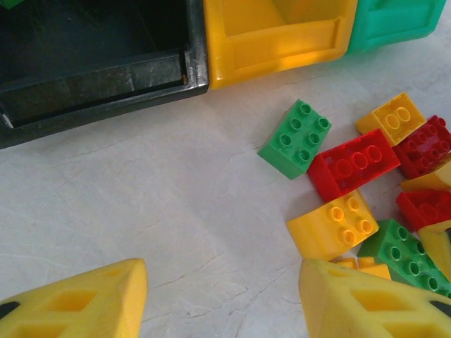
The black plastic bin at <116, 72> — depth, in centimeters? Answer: 14.2
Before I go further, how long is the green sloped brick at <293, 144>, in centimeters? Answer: 5.1
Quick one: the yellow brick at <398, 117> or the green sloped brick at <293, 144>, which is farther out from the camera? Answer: yellow brick
